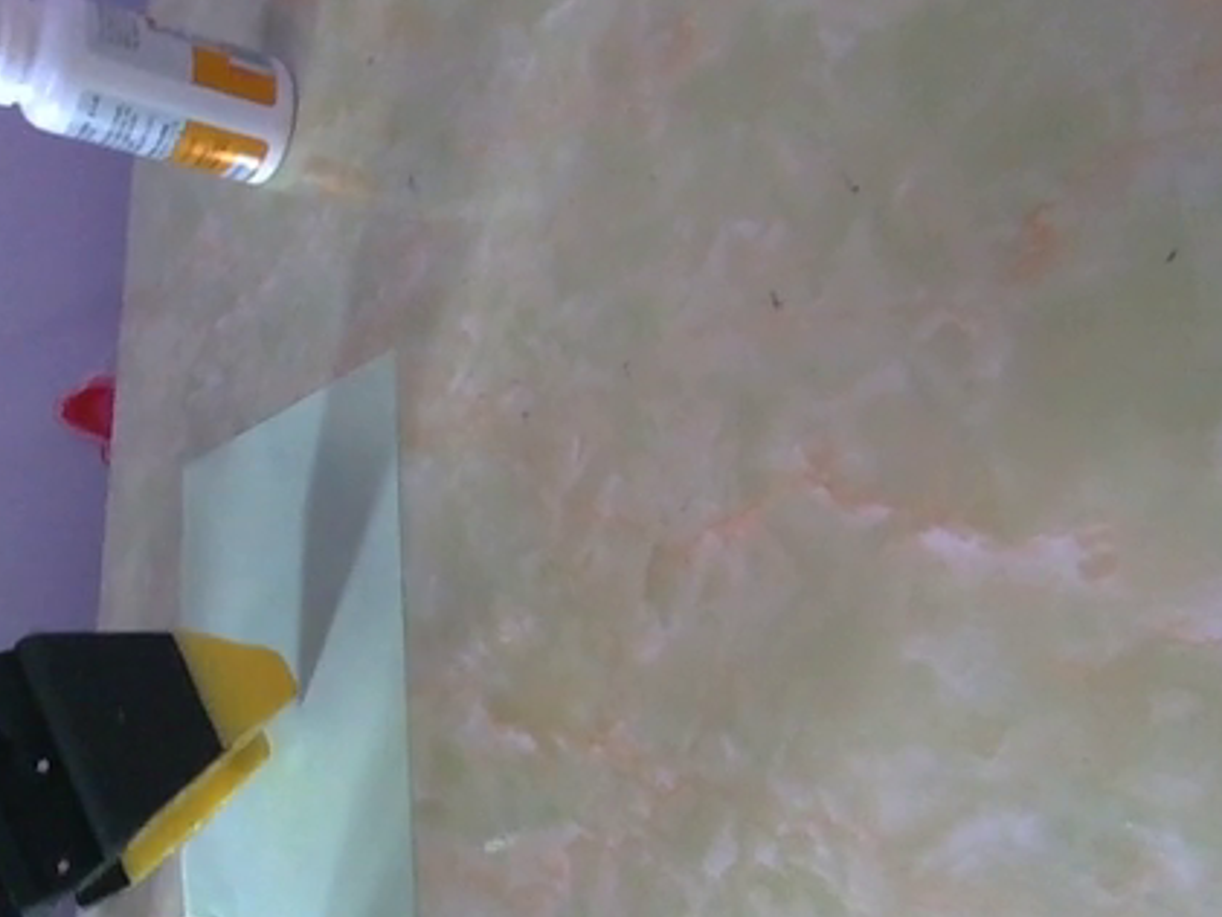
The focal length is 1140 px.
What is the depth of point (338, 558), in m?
0.398
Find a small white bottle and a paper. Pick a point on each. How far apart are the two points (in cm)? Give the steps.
Small white bottle: at (105, 79), depth ≈ 39.7 cm
Paper: at (291, 573), depth ≈ 42.4 cm
Difference across the image ≈ 18.5 cm
Depth difference = 42.4 - 39.7 = 2.7 cm
Distance = sqrt(difference across the image^2 + depth difference^2) = sqrt(18.5^2 + 2.7^2) = 18.7 cm
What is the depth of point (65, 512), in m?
0.639
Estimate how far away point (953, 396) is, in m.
0.218
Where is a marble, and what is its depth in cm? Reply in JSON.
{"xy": [1034, 314], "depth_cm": 20.6}
